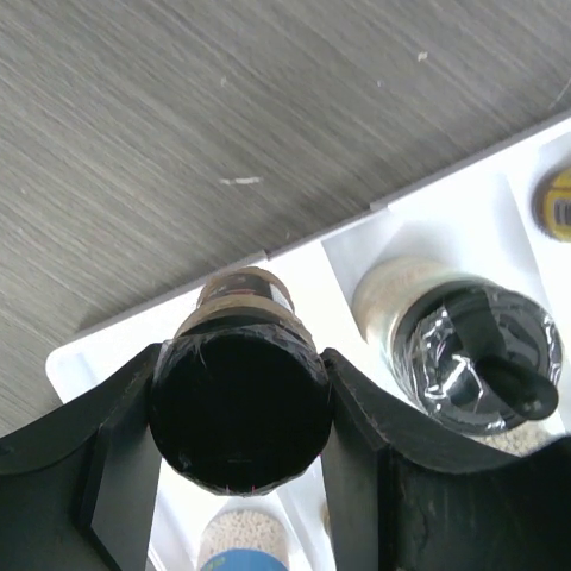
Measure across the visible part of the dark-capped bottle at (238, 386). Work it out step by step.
Physical size ≈ 4.0 cm
Opposite edges: (151, 427), (316, 350)
Size in pixels = √((316 − 151)² + (427 − 350)²) = 182 px
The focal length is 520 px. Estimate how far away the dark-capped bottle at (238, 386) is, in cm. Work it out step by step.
Distance = focal length × physical size / size in pixels = 520 × 4.0 / 182 = 11.4 cm
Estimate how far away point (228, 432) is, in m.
0.111
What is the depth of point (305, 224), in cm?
30.5
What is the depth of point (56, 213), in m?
0.303
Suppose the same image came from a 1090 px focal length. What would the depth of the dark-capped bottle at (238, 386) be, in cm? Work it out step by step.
Distance = focal length × physical size / size in pixels = 1090 × 4.0 / 182 = 24.0 cm
